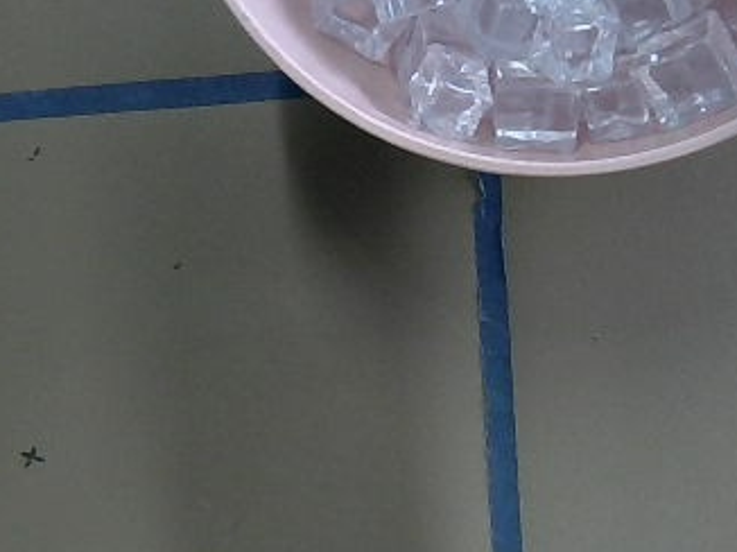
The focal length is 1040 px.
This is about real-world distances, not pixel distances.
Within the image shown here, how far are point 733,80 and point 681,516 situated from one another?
14.8cm

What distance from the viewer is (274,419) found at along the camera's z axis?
0.37 m

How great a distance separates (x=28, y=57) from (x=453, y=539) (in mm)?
228

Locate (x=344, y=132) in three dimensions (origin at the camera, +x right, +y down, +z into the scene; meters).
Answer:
(-0.008, -0.050, 0.366)

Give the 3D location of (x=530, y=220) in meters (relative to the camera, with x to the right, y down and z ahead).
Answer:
(0.055, -0.019, 0.355)

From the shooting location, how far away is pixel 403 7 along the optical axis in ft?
1.00

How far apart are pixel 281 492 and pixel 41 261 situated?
11.9 centimetres

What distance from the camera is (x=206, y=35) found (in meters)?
0.37

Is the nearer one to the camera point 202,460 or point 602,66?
point 602,66

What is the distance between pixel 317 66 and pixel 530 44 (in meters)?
0.06

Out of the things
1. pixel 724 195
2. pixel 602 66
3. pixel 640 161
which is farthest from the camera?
pixel 724 195

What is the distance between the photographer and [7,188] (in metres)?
0.39

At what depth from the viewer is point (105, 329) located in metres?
0.38

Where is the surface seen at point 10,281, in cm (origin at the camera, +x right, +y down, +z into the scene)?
(-12.8, 0.2, 38.5)

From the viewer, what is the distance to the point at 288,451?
1.207ft

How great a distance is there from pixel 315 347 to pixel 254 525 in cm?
6.6

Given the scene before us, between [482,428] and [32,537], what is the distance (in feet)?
0.54

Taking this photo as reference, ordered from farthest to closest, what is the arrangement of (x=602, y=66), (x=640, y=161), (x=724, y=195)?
1. (x=724, y=195)
2. (x=602, y=66)
3. (x=640, y=161)

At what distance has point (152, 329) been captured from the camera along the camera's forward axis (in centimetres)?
37.7

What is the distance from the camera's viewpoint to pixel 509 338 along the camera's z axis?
356 millimetres

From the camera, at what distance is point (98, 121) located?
1.249ft

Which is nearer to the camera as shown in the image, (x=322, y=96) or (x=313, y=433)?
(x=322, y=96)

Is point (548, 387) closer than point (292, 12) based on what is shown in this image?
No
